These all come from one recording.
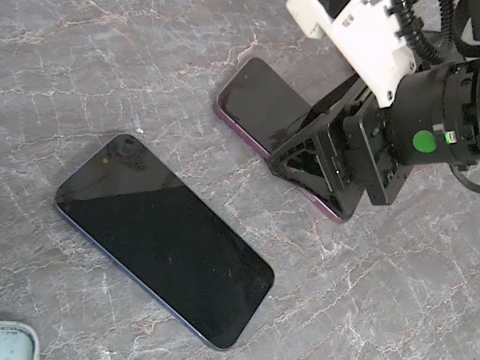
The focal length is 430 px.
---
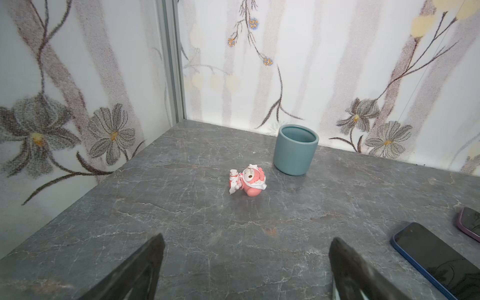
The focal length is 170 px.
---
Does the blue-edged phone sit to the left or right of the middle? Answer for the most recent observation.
right

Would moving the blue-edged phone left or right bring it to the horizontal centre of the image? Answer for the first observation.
right

